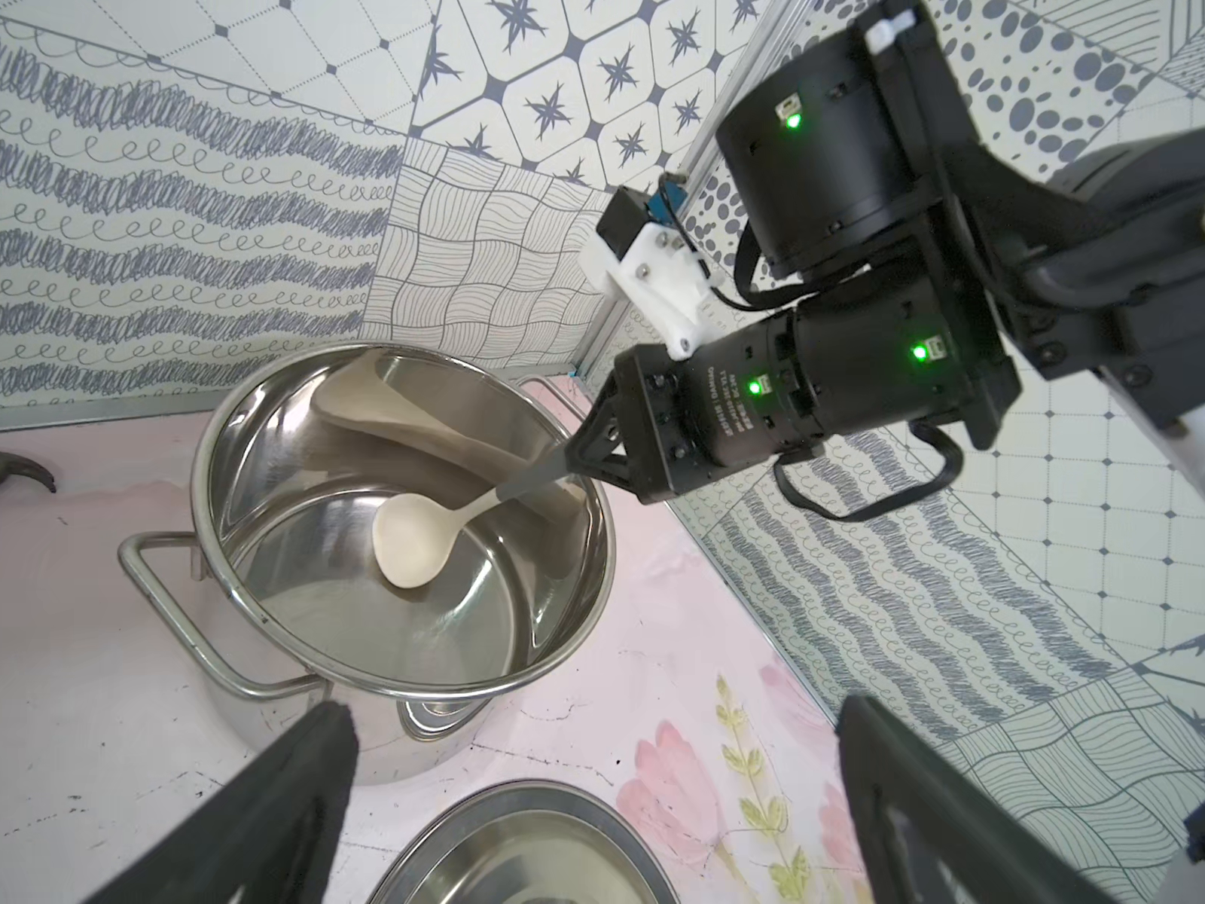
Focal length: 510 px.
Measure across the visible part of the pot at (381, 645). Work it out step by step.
True size: about 22.9 cm
Edge pixels: (234, 390), (500, 695)
Size in pixels = sqrt((500 - 234)^2 + (695 - 390)^2) = 405 px
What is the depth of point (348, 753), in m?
0.095
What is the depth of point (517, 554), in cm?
51.1
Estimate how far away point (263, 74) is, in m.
0.358
